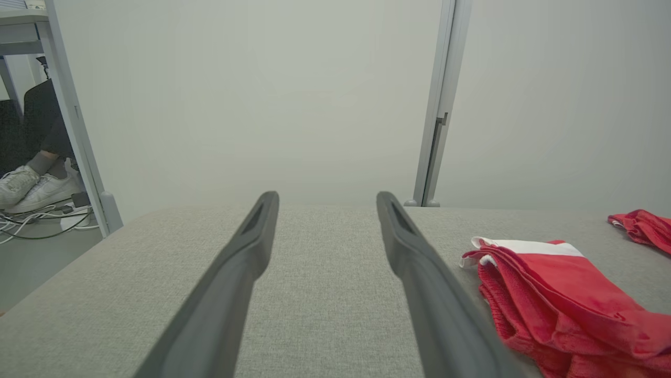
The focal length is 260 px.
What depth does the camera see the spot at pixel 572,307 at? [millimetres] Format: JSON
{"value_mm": 184}
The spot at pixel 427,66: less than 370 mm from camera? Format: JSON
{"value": false}
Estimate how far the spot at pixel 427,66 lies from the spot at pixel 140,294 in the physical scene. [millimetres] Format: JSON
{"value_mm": 717}
